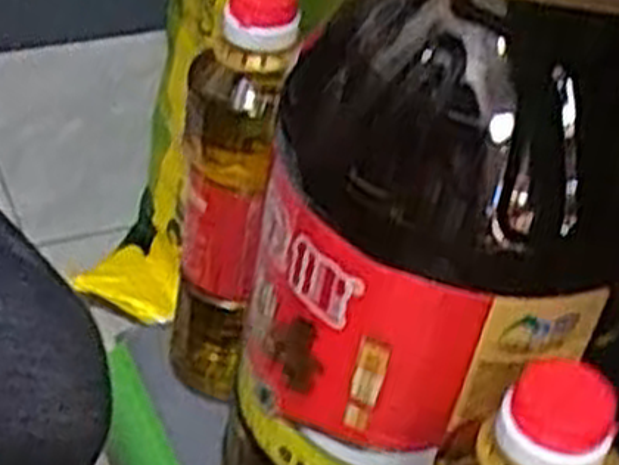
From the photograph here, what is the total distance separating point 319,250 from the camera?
1.415ft

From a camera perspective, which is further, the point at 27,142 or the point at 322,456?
the point at 27,142

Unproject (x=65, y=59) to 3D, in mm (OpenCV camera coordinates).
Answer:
(-213, -151, 1018)

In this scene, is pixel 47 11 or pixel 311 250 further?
pixel 47 11

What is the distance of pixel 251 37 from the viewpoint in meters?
0.499

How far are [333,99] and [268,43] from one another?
0.119ft

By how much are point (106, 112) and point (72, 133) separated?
0.115ft

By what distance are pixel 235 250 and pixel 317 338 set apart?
120 mm

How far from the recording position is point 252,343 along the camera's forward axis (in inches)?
19.26

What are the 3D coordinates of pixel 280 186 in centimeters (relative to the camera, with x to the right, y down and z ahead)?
(-1.1, -1.7, 44.2)

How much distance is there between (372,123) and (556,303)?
0.381 ft

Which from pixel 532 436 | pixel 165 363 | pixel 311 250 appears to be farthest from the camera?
pixel 165 363

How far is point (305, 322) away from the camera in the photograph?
45.6cm

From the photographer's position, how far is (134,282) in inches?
35.38

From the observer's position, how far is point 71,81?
101.7 cm

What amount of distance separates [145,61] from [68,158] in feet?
0.352

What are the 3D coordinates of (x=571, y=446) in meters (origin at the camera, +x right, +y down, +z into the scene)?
(0.077, 0.063, 0.354)

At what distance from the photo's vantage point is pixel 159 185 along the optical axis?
834 millimetres

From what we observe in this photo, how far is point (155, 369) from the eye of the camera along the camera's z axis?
0.640 metres

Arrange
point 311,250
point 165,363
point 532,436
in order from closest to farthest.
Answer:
point 532,436, point 311,250, point 165,363

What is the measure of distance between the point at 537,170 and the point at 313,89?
0.122 m

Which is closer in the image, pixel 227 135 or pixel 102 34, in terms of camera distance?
pixel 227 135

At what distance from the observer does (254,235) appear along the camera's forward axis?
552 millimetres
